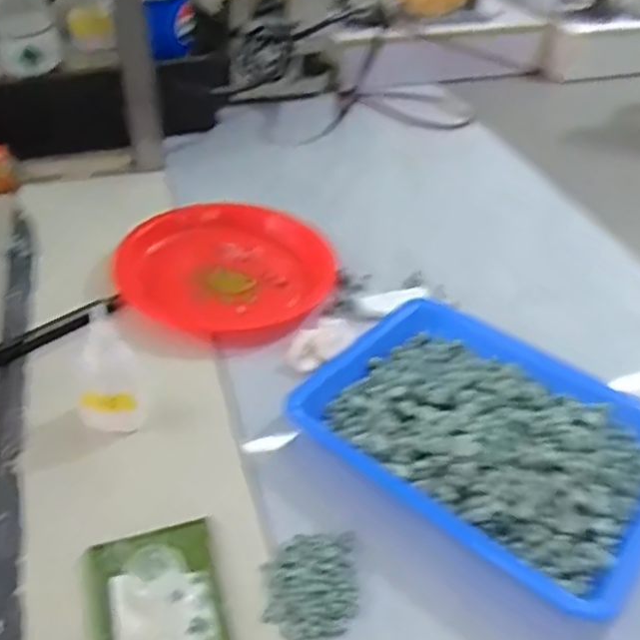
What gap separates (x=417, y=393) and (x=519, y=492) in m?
0.092

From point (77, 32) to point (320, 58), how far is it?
0.302 metres

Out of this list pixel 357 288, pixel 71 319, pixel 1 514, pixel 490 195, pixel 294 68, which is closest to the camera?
pixel 1 514

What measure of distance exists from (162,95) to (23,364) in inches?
13.63

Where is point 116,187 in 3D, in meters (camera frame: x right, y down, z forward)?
(-0.211, -0.138, 0.692)

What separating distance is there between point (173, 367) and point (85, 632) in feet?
0.598

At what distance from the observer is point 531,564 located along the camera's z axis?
0.383m

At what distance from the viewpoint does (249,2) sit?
2.611ft

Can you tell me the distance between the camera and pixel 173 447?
0.449 metres

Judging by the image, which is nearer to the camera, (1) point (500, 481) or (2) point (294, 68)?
(1) point (500, 481)

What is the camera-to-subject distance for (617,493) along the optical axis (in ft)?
1.370

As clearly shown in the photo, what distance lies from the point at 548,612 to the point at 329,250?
329 millimetres

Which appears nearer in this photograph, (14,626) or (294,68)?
(14,626)

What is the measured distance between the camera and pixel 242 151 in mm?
755

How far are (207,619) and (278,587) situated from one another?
41 millimetres

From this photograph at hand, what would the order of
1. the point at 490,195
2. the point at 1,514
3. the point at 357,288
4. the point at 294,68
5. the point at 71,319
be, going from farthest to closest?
the point at 294,68 > the point at 490,195 > the point at 357,288 > the point at 71,319 > the point at 1,514

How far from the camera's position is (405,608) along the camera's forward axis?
370mm

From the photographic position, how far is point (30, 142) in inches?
28.20

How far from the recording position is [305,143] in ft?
2.553

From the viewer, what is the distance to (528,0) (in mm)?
1031

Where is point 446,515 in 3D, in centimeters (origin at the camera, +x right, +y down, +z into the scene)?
(7.3, 11.3, 40.0)

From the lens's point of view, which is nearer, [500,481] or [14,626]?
[14,626]

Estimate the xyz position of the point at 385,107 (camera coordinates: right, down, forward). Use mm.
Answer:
(80, -262, 838)
